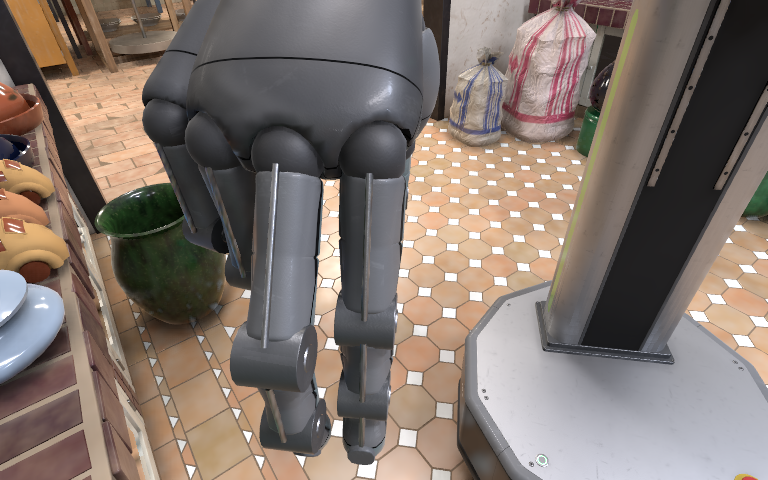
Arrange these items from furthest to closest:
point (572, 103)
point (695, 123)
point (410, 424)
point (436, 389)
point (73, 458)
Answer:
point (572, 103), point (436, 389), point (410, 424), point (695, 123), point (73, 458)

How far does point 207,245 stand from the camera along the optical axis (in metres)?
0.161

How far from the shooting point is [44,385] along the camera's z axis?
463 millimetres

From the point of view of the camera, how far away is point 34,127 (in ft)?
3.458

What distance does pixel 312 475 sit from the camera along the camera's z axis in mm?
954

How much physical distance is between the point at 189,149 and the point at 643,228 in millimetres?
742

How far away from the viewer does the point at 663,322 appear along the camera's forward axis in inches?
31.72

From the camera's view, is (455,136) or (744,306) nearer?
(744,306)

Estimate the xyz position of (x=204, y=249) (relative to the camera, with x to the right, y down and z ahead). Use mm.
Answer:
(-516, 27, 1219)

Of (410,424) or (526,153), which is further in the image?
(526,153)

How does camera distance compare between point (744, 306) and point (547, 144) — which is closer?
point (744, 306)

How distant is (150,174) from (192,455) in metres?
1.577

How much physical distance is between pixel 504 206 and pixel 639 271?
1.078 meters

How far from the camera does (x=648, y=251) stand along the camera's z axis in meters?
0.715

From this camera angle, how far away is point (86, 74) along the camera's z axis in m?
3.593

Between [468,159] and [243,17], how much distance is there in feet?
6.922

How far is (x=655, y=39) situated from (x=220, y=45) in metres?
0.600

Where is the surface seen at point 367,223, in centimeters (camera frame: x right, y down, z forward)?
(-0.5, -0.5, 12.1)

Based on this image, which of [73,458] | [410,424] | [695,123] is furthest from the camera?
[410,424]

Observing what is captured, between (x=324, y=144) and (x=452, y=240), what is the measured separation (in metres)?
1.534

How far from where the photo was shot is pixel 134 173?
2.137 meters

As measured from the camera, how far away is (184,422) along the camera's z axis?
1.064 meters

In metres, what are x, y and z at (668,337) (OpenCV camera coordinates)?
(0.561, 0.192, 0.836)
